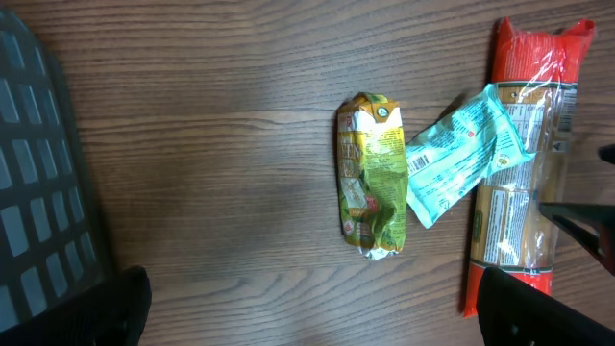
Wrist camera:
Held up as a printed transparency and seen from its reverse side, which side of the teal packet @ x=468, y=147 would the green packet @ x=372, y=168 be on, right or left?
right
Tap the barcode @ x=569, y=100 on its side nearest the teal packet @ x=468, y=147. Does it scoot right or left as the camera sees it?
right
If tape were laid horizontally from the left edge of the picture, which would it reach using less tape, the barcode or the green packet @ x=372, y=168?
the green packet
